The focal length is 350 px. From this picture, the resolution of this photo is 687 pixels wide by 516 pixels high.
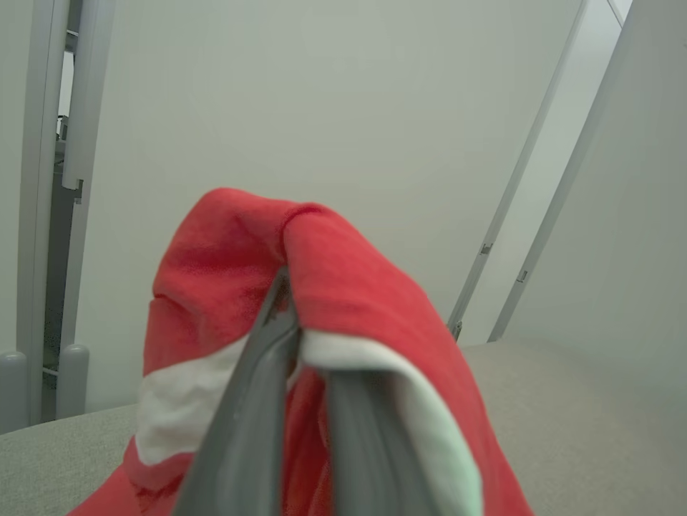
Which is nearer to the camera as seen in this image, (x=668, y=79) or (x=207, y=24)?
(x=207, y=24)

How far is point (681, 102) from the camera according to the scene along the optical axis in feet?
2.613

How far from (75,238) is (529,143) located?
1163 millimetres

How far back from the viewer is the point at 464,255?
114.7cm

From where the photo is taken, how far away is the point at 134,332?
1.797 ft

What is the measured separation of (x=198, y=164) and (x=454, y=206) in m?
0.710

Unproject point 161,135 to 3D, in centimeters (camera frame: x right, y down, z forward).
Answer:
(-25.7, -17.4, 46.9)

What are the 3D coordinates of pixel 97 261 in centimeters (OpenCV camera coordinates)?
(-35.6, 0.5, 47.2)

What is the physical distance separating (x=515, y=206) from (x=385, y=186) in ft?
1.782

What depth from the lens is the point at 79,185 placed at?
0.429m

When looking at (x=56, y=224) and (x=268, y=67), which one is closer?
(x=56, y=224)

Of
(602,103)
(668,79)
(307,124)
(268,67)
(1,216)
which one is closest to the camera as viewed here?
(1,216)

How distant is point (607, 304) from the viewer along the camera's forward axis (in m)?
0.908

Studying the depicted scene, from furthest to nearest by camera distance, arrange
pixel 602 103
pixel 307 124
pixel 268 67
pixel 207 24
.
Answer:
pixel 602 103 → pixel 307 124 → pixel 268 67 → pixel 207 24

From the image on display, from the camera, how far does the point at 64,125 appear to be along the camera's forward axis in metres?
0.401

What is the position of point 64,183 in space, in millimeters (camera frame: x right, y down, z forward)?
(-364, -97, 418)

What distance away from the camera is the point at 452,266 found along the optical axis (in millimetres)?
1123

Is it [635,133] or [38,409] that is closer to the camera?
[38,409]

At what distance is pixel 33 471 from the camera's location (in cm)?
23.8

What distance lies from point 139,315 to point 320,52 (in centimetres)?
52.6

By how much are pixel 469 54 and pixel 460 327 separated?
2.793ft

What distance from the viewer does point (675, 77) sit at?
2.644 ft

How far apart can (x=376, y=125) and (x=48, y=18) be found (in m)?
0.536
